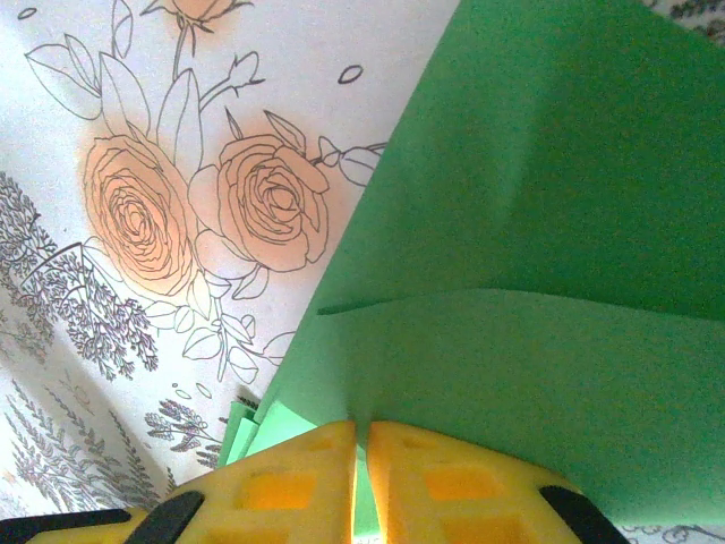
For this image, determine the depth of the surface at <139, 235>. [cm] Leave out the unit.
10.5
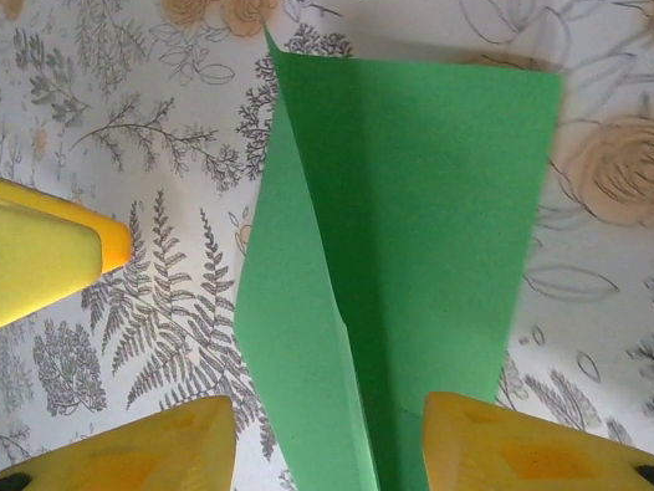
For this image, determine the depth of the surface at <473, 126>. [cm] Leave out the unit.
13.4
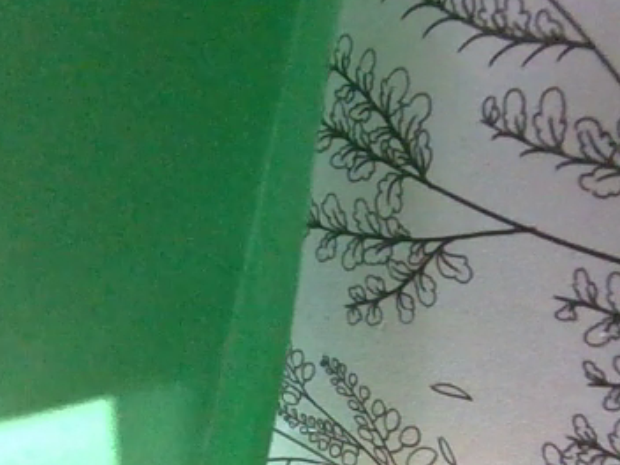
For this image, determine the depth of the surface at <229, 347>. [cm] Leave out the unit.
9.2
